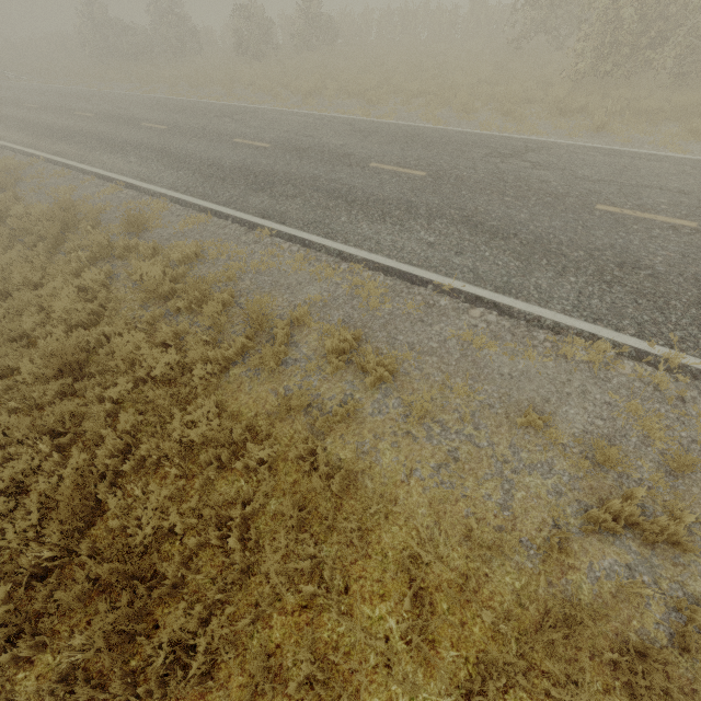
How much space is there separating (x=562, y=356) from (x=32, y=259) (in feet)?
38.3

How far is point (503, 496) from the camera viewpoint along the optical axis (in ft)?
14.1

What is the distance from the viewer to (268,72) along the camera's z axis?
19781mm

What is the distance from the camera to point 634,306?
5.76 metres

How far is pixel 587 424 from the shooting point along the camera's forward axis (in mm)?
4762

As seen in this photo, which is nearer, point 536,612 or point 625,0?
point 536,612

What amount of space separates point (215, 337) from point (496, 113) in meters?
12.7

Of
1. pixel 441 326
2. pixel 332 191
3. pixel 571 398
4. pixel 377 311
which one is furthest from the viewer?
pixel 332 191

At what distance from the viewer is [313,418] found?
5.32 metres

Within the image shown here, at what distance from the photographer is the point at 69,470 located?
183 inches

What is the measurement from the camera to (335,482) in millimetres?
4398

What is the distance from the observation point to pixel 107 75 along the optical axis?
80.5ft

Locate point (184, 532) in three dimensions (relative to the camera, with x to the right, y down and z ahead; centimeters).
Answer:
(-216, 237, 456)

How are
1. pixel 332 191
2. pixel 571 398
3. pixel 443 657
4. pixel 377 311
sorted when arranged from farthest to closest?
1. pixel 332 191
2. pixel 377 311
3. pixel 571 398
4. pixel 443 657

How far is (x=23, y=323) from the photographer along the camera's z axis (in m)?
7.23

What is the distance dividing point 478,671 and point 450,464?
2023 mm

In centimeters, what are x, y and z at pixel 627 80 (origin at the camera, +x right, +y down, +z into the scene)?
(996, -973, 1262)

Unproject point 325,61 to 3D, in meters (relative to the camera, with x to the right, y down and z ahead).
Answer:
(-1.33, -15.56, 18.89)

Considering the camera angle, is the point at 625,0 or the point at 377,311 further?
the point at 625,0

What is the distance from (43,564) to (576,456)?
666cm

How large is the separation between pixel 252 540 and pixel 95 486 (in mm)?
2554

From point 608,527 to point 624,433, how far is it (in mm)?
1426
